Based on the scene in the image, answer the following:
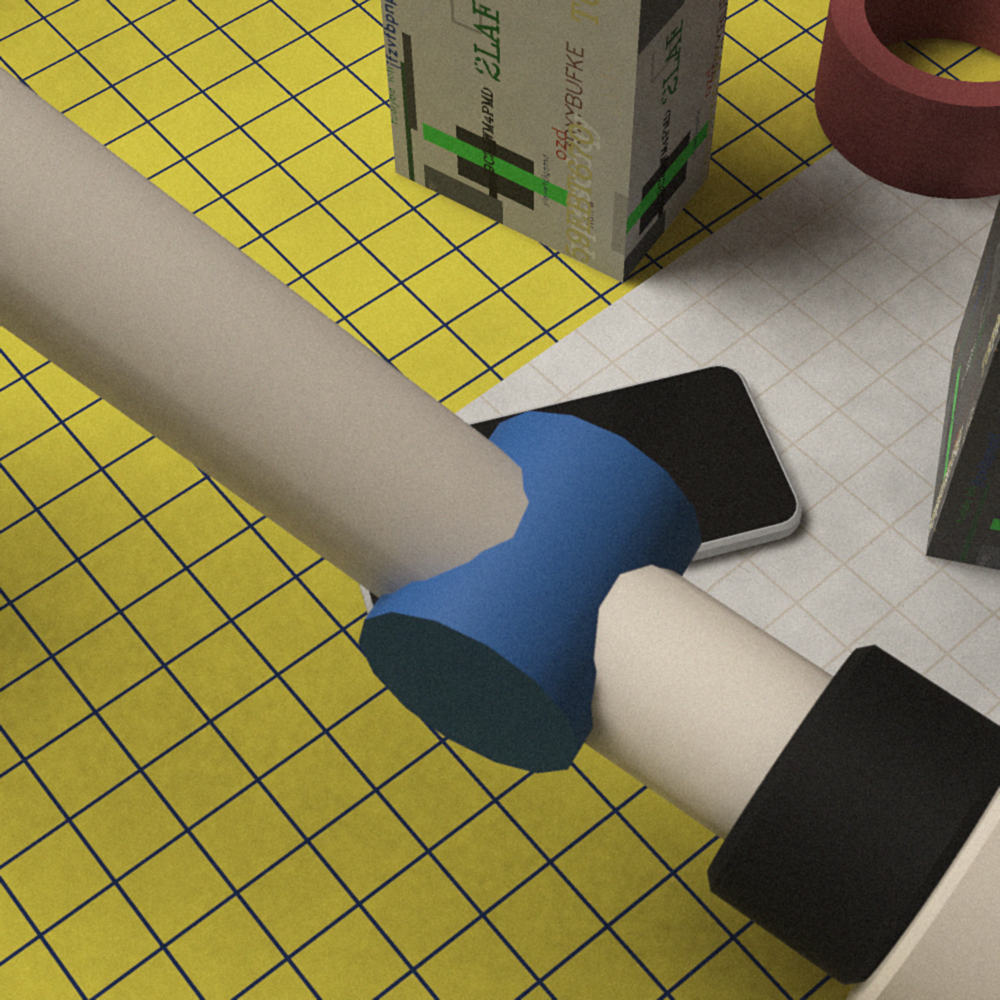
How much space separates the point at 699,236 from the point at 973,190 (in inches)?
4.15

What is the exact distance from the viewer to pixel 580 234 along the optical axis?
67.3 cm

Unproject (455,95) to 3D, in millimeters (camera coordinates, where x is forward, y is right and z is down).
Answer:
(656, -16, -144)

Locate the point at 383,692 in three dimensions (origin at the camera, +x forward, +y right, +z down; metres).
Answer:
(0.587, -0.037, 0.062)

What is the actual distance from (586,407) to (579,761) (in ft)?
0.427

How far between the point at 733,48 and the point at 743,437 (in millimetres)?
203

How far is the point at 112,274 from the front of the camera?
1.254 ft

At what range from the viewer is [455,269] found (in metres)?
0.685

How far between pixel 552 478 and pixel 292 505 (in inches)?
2.36

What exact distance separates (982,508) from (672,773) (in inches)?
8.44

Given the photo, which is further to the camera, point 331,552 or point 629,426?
point 629,426

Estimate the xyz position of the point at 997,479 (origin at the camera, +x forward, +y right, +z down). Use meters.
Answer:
(0.566, 0.153, -0.006)

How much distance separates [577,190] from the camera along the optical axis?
65.5cm

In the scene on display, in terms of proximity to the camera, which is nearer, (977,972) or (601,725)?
(977,972)

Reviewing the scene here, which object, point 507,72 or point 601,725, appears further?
point 507,72

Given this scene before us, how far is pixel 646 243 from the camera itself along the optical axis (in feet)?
2.237

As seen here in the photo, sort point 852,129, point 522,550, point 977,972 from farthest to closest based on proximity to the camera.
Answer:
point 852,129, point 522,550, point 977,972

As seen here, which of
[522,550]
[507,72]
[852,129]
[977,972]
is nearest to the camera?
[977,972]

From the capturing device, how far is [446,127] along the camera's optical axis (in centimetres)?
67.2

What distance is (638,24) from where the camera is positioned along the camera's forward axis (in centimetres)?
57.6

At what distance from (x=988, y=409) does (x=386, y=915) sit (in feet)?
0.762

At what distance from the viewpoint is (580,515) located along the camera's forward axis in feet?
1.360

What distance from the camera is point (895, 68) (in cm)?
67.0
